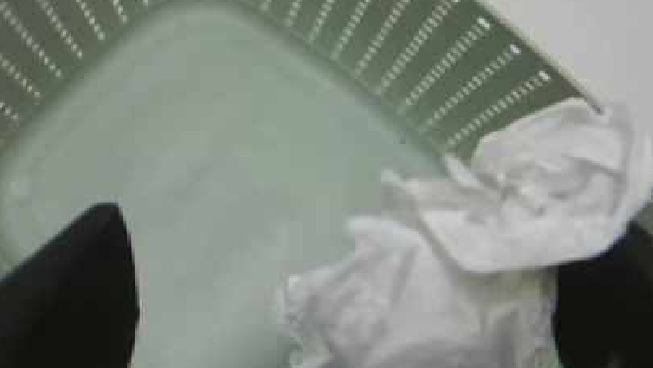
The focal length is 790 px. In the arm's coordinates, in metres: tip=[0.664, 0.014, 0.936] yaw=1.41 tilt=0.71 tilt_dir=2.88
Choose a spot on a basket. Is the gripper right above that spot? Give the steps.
Basket: pixel (210, 49)
Spot straight below the gripper: (302, 304)
Gap right in the image ≈ -0.034 m
Gap up in the image ≈ 0.092 m
Image right, in the arm's axes = (cos(yaw), sin(yaw)) = (cos(1.41), sin(1.41)) = (0.160, 0.987)
Image up, in the arm's axes = (-sin(yaw), cos(yaw)) = (-0.987, 0.160)
Move = gap right × image right + gap up × image up = -0.034 × (0.160, 0.987) + 0.092 × (-0.987, 0.160) = (-0.096, -0.019) m
New position = tip + move = (0.664, 0.014) + (-0.096, -0.019) = (0.568, -0.005) m
Length of the move = √((-0.096)² + (-0.019)²) = 0.098 m
Lined up (within 0.02 m)? 0.098 ≥ 0.02, so no
